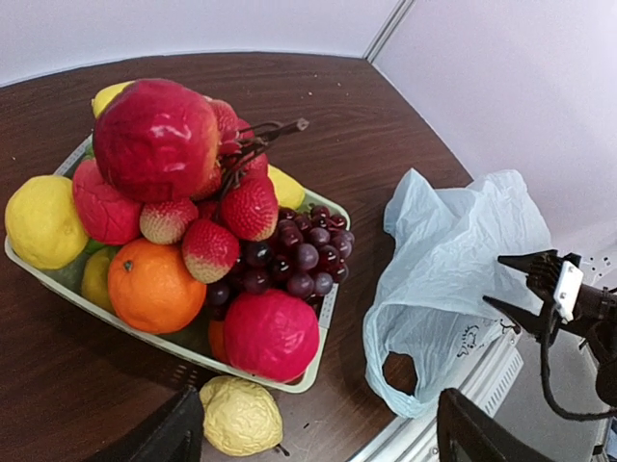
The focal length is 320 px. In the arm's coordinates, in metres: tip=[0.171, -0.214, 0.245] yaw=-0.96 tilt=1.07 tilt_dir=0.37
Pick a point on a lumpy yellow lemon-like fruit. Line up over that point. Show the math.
Lumpy yellow lemon-like fruit: pixel (239, 416)
Spot straight below the gripper: (231, 418)
Error right in the image: about 0.007 m
Error up in the image: about 0.003 m
Image right, in the arm's axes = (cos(yaw), sin(yaw)) = (cos(-0.96), sin(-0.96)) = (0.574, -0.819)
Image up, in the arm's axes = (-sin(yaw), cos(yaw)) = (0.819, 0.574)
Move = error right * image right + error up * image up = 0.007 * (0.574, -0.819) + 0.003 * (0.819, 0.574) = (0.006, -0.004) m
New position = tip + move = (0.171, -0.214) + (0.006, -0.004) = (0.177, -0.218) m
Length of the move = sqrt(0.006^2 + (-0.004)^2) = 0.007 m
Lined up already (within 0.02 m)? 0.007 < 0.02, so yes
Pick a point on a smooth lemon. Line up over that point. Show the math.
Smooth lemon: pixel (39, 221)
Spot straight below the gripper: (231, 418)
Error right in the image: about -0.171 m
Error up in the image: about 0.098 m
Image right, in the arm's axes = (cos(yaw), sin(yaw)) = (cos(-0.96), sin(-0.96)) = (0.574, -0.819)
Image up, in the arm's axes = (-sin(yaw), cos(yaw)) = (0.819, 0.574)
Move = error right * image right + error up * image up = -0.171 * (0.574, -0.819) + 0.098 * (0.819, 0.574) = (-0.018, 0.196) m
New position = tip + move = (0.171, -0.214) + (-0.018, 0.196) = (0.153, -0.018) m
Length of the move = sqrt((-0.018)^2 + 0.196^2) = 0.197 m
Lined up already (within 0.02 m)? 0.197 >= 0.02, so no
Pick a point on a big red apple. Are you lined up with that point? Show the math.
Big red apple: pixel (154, 140)
Spot straight below the gripper: (231, 418)
Error right in the image: about -0.081 m
Error up in the image: about 0.106 m
Image right, in the arm's axes = (cos(yaw), sin(yaw)) = (cos(-0.96), sin(-0.96)) = (0.574, -0.819)
Image up, in the arm's axes = (-sin(yaw), cos(yaw)) = (0.819, 0.574)
Move = error right * image right + error up * image up = -0.081 * (0.574, -0.819) + 0.106 * (0.819, 0.574) = (0.040, 0.127) m
New position = tip + move = (0.171, -0.214) + (0.040, 0.127) = (0.211, -0.087) m
Length of the move = sqrt(0.040^2 + 0.127^2) = 0.133 m
Lined up (within 0.02 m)? 0.133 >= 0.02, so no
